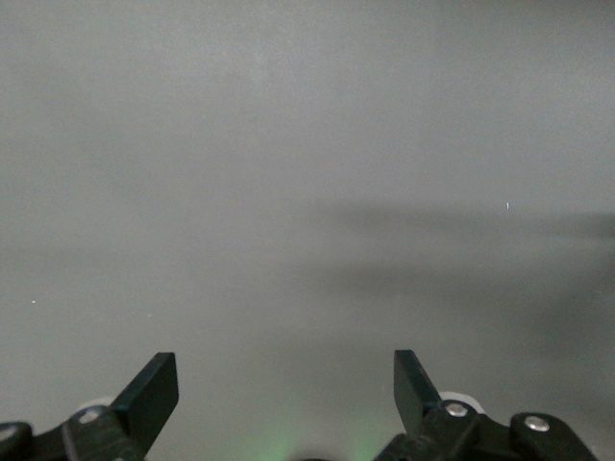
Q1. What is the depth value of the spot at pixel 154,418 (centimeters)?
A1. 12.9 cm

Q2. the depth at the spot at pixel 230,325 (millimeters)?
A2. 583 mm

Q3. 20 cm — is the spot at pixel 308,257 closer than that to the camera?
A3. No

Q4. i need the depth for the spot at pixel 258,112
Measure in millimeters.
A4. 484 mm

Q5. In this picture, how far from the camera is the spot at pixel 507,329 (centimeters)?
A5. 55.6 cm

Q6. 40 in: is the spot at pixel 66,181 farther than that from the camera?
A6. No

